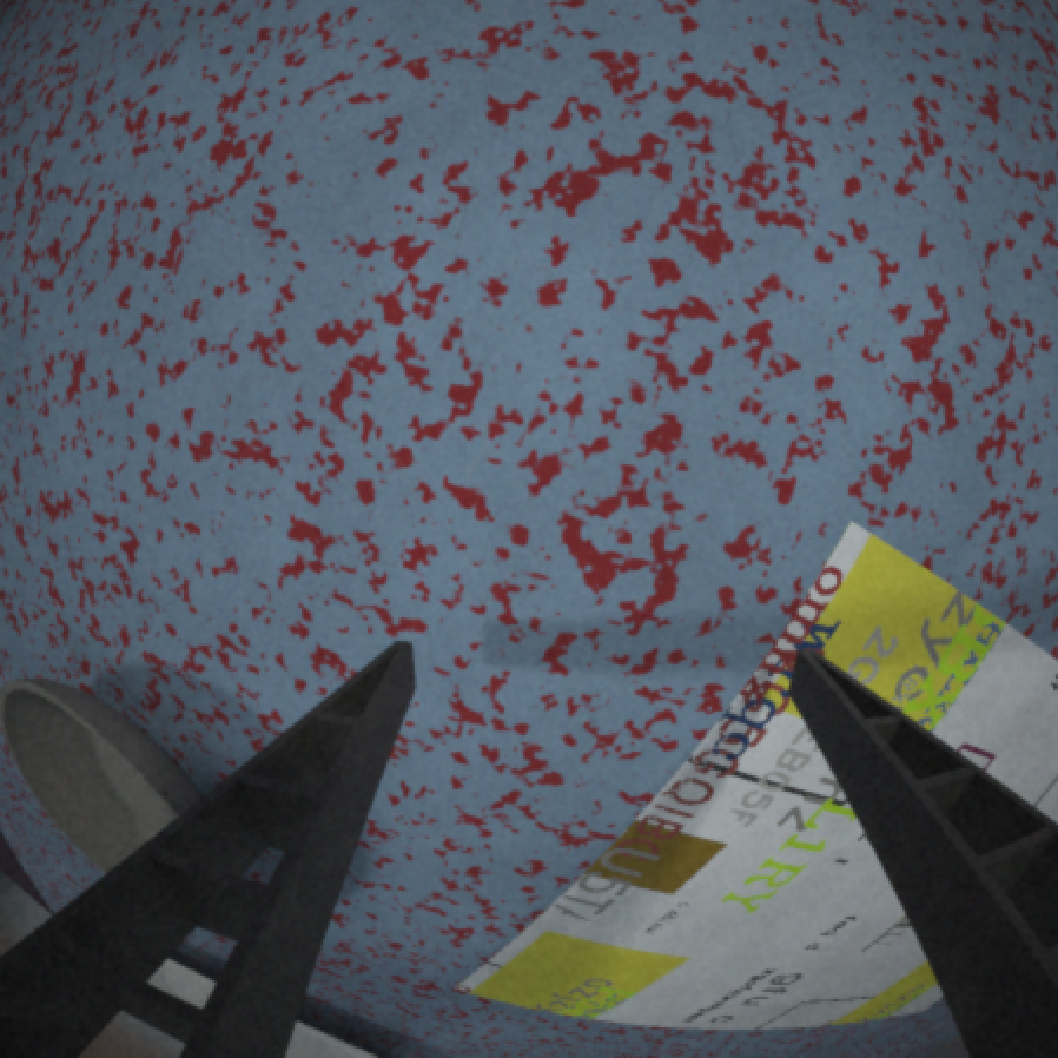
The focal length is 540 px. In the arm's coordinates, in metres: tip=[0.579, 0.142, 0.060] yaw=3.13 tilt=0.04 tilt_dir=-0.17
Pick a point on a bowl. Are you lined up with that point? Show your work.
Bowl: at (88, 769)
Going straight down, the gripper lands at: (608, 652)
Offset right in the picture ≈ -0.168 m
Offset up in the picture ≈ -0.073 m
Picture right, in the arm's axes = (cos(yaw), sin(yaw)) = (cos(3.13), sin(3.13)) = (-1.000, 0.012)
Picture up, in the arm's axes = (-sin(yaw), cos(yaw)) = (-0.012, -1.000)
Move = offset right * picture right + offset up * picture up = -0.168 * (-1.000, 0.012) + (-0.073) * (-0.012, -1.000) = (0.169, 0.071) m
New position = tip + move = (0.579, 0.142) + (0.169, 0.071) = (0.748, 0.213) m
Distance to move = sqrt(0.169^2 + 0.071^2) = 0.183 m
Lined up (within 0.02 m)? 0.183 >= 0.02, so no
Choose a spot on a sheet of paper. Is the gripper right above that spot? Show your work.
Sheet of paper: at (778, 842)
Going straight down, the gripper lands at: (608, 652)
Offset right in the picture ≈ 0.051 m
Offset up in the picture ≈ -0.059 m
Picture right, in the arm's axes = (cos(yaw), sin(yaw)) = (cos(3.13), sin(3.13)) = (-1.000, 0.012)
Picture up, in the arm's axes = (-sin(yaw), cos(yaw)) = (-0.012, -1.000)
Move = offset right * picture right + offset up * picture up = 0.051 * (-1.000, 0.012) + (-0.059) * (-0.012, -1.000) = (-0.050, 0.060) m
New position = tip + move = (0.579, 0.142) + (-0.050, 0.060) = (0.529, 0.202) m
Distance to move = sqrt((-0.050)^2 + 0.060^2) = 0.078 m
Lined up (within 0.02 m)? 0.078 >= 0.02, so no
